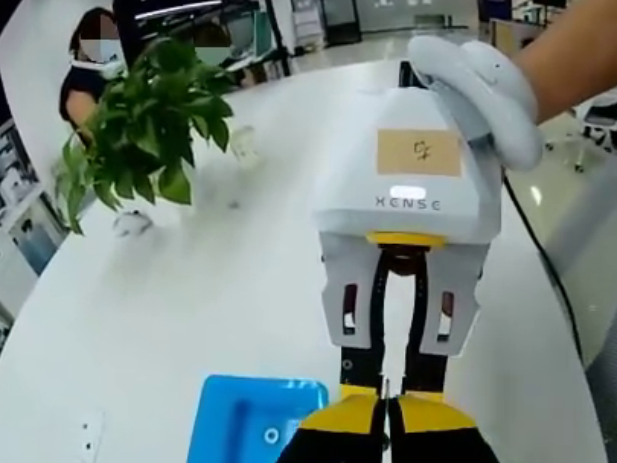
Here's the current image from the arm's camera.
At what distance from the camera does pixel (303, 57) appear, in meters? approx. 5.143 meters
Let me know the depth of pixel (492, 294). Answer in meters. approx. 0.310 meters
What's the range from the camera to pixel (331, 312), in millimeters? approx. 164 millimeters
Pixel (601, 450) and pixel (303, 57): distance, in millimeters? approx. 5993 millimeters
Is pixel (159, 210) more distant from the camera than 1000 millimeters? no
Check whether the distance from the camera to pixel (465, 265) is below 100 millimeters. no
